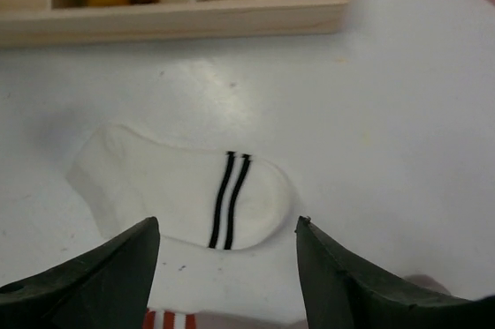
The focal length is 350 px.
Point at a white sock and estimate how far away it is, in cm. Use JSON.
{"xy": [217, 199], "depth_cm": 30.0}
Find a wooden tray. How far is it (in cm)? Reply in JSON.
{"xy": [202, 11], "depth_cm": 25.4}
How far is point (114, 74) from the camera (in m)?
0.306
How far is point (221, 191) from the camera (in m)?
0.300
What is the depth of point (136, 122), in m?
0.305
